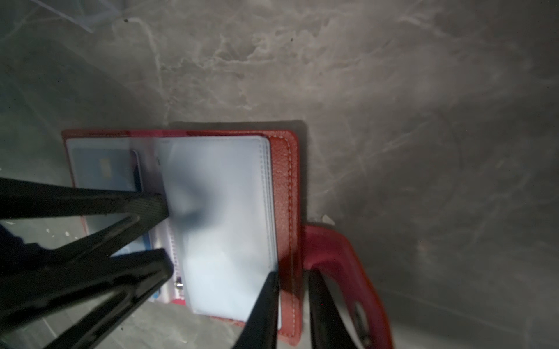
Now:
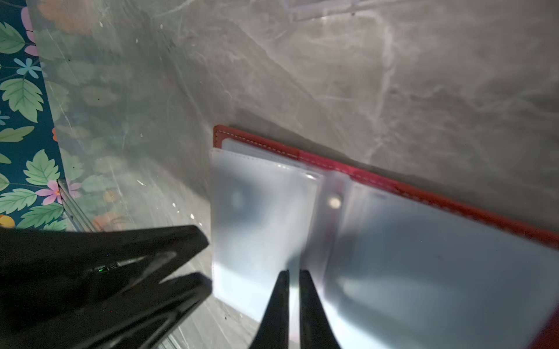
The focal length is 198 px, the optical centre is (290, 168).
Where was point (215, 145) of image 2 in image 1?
[65, 148]
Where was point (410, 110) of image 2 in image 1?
[175, 78]
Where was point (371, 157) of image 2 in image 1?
[167, 118]
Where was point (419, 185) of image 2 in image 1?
[196, 128]
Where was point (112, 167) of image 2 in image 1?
out of view
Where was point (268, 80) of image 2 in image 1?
[92, 81]
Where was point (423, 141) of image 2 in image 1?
[187, 97]
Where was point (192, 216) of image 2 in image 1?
[67, 233]
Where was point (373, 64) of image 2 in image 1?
[147, 52]
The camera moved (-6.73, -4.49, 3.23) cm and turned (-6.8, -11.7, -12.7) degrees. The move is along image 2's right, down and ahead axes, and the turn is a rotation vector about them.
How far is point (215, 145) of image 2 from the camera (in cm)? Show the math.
In image 1: (65, 148)
Lens distortion: small
With the camera's turn undone = (65, 148) rotated by (6.8, 11.7, 12.7) degrees = (146, 91)
Shift in x = 146 - 215 = -69 px
Pixels from centre = 146 - 290 = -144 px
Depth = (focal length · move right - pixels from centre · move ahead) / shift = (198 · (-6.73) - (-144) · 3.23) / (-69) = (-1332.54 - (-465.12)) / (-69) = -867.42 / (-69) = 12.6 cm
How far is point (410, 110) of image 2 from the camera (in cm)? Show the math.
In image 1: (175, 78)
Lens distortion: small
With the camera's turn undone = (175, 78) rotated by (6.8, 11.7, 12.7) degrees = (242, 38)
Shift in x = 242 - 410 = -168 px
Pixels from centre = 242 - 290 = -48 px
Depth = (focal length · move right - pixels from centre · move ahead) / shift = (198 · (-6.73) - (-48) · 3.23) / (-168) = (-1332.54 - (-155.04)) / (-168) = -1177.5 / (-168) = 7.0 cm
